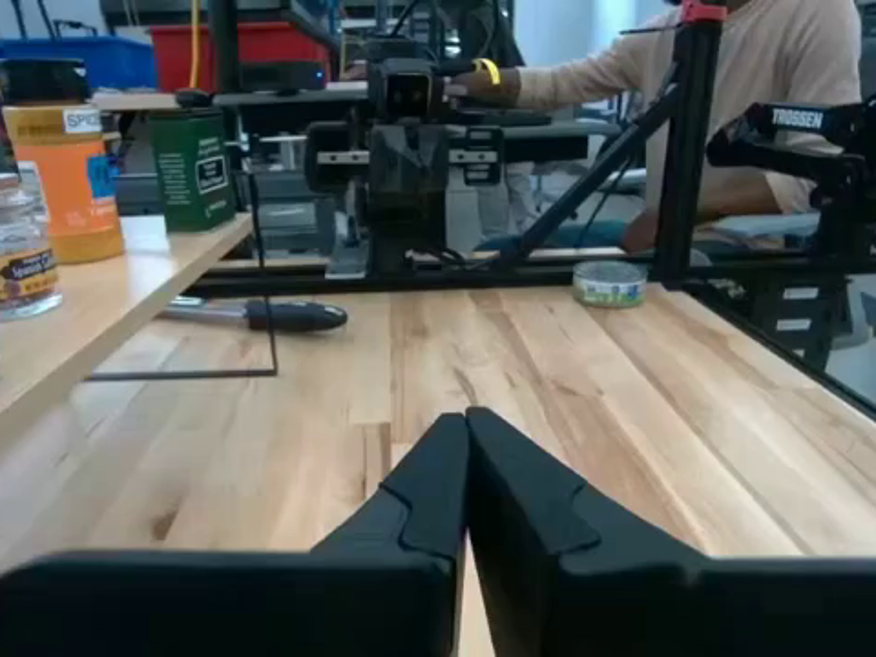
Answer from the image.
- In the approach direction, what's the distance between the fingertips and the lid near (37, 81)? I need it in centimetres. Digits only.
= 24.5
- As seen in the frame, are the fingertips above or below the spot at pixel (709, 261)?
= below
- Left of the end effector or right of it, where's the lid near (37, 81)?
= left
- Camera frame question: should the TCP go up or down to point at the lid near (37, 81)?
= up
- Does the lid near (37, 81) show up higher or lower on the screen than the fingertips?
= higher
